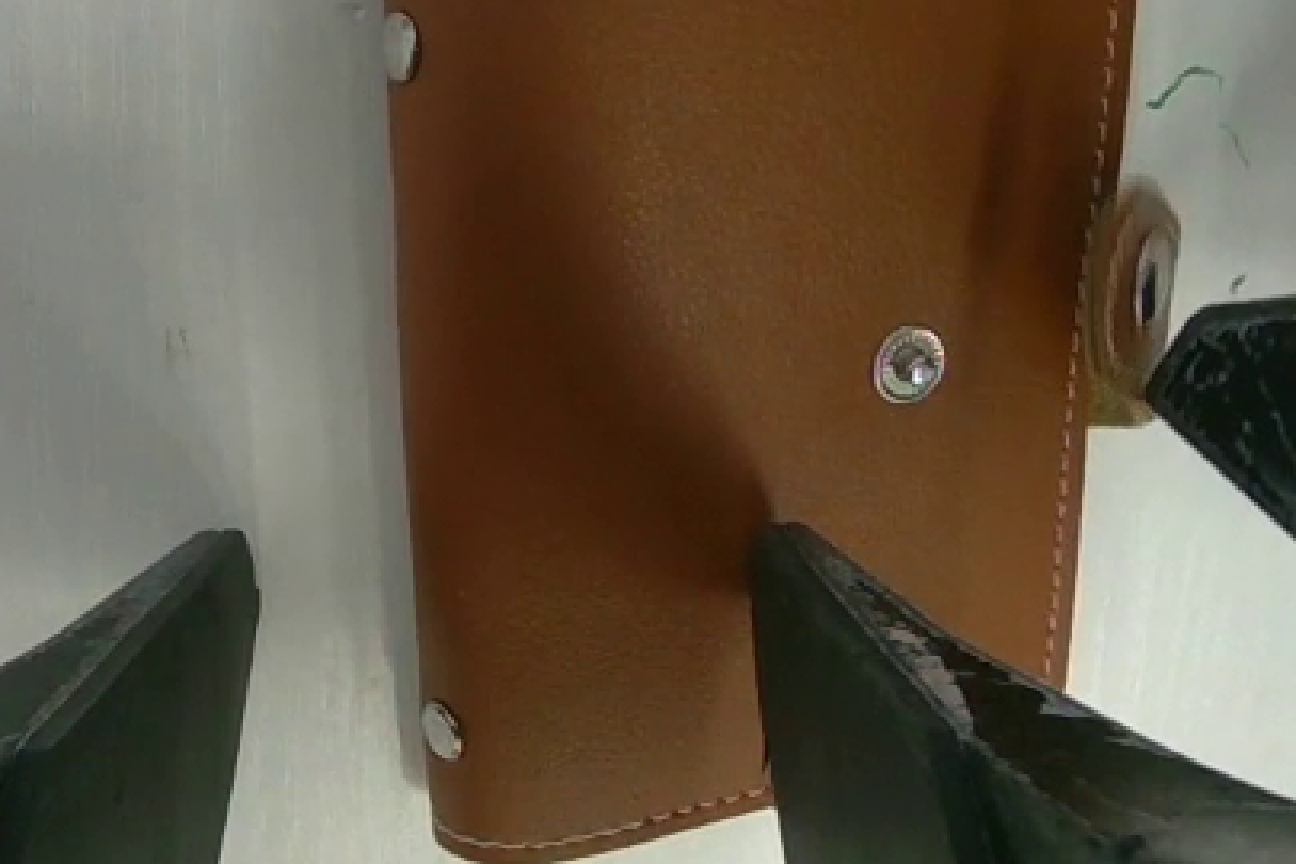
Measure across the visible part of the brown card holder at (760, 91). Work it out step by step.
True span ≈ 7.7 cm
Opposite edges: (403, 370), (1087, 341)
Span in pixels = √((1087 − 403)² + (370 − 341)²) = 685 px
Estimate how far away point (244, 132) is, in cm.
14.2
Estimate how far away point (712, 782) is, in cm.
15.9
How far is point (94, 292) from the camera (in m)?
0.14
